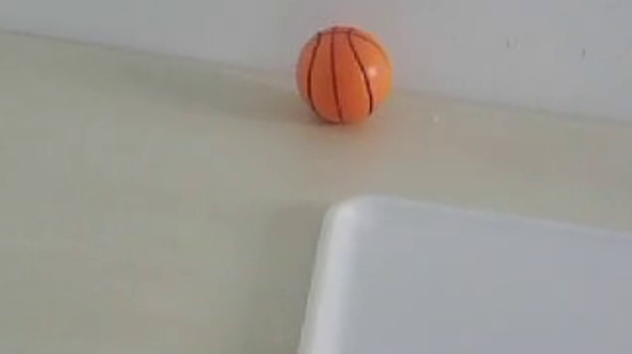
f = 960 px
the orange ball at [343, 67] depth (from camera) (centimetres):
59
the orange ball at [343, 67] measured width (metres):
0.06
